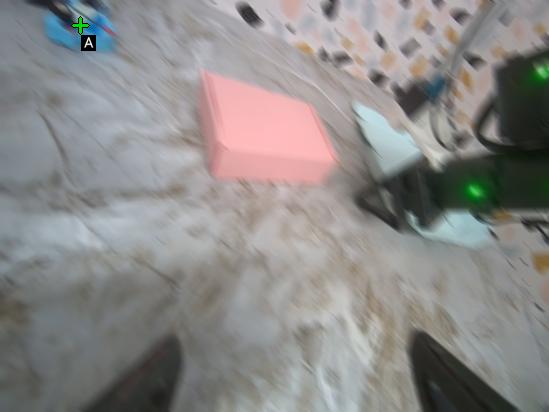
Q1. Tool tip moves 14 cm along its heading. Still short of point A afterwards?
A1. yes

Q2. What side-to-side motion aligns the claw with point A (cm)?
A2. left by 20.7 cm

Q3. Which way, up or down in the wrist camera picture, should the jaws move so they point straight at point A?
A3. up

